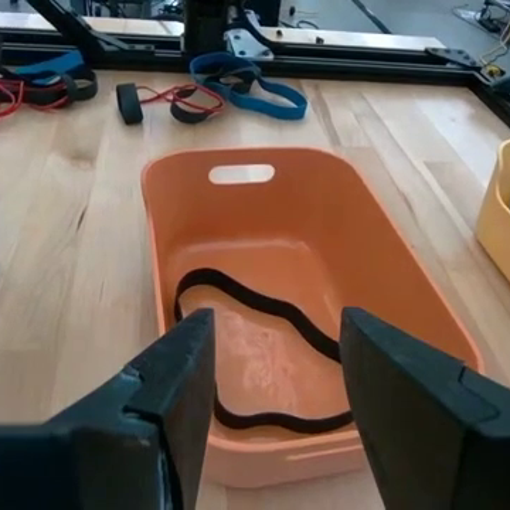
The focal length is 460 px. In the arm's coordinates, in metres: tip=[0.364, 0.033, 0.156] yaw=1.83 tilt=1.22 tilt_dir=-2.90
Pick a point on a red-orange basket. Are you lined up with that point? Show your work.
Red-orange basket: at (417, 269)
Spot straight below the gripper: below the picture
Offset right in the picture ≈ 0.095 m
Offset up in the picture ≈ 0.111 m
Picture right, in the arm's axes = (cos(yaw), sin(yaw)) = (cos(1.83), sin(1.83)) = (-0.256, 0.967)
Picture up, in the arm's axes = (-sin(yaw), cos(yaw)) = (-0.967, -0.256)
Move = offset right × picture right + offset up × picture up = 0.095 × (-0.256, 0.967) + 0.111 × (-0.967, -0.256) = (-0.132, 0.063) m
Target = tip + move = (0.364, 0.033) + (-0.132, 0.063) = (0.232, 0.096) m
Length of the move = √((-0.132)² + 0.063²) = 0.146 m
Lined up (within 0.02 m)? 0.146 ≥ 0.02, so no
